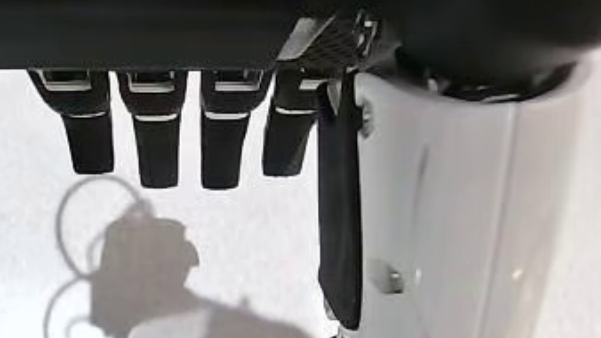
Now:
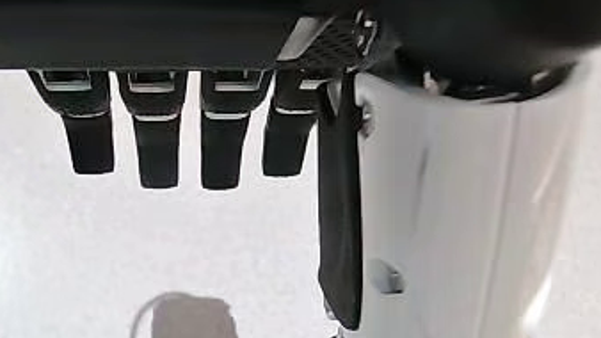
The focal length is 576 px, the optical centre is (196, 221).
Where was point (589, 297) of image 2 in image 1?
[553, 262]
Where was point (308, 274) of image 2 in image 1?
[281, 199]
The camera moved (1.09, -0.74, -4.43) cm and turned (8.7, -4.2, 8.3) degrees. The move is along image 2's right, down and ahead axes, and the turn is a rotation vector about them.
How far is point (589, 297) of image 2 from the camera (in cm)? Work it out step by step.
Match in image 1: (553, 262)
Lens distortion: small
Corrected for the turn = (553, 262) rotated by (-8.7, 4.2, -8.3) degrees = (630, 296)
Parallax in x = 630 - 589 = 41 px
Pixels from centre = 630 - 196 = 434 px
Depth = (focal length * move right - pixels from centre * move ahead) / parallax = (576 * 1.09 - 434 * (-4.43)) / 41 = (627.84 - (-1922.62)) / 41 = 2550.46 / 41 = 62.2 cm
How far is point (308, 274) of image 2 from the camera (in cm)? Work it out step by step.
Match in image 1: (281, 199)
Lens distortion: small
Corrected for the turn = (281, 199) rotated by (-8.7, 4.2, -8.3) degrees = (327, 271)
Parallax in x = 327 - 308 = 19 px
Pixels from centre = 327 - 196 = 131 px
Depth = (focal length * move right - pixels from centre * move ahead) / parallax = (576 * 1.09 - 131 * (-4.43)) / 19 = (627.84 - (-580.33)) / 19 = 1208.17 / 19 = 63.6 cm
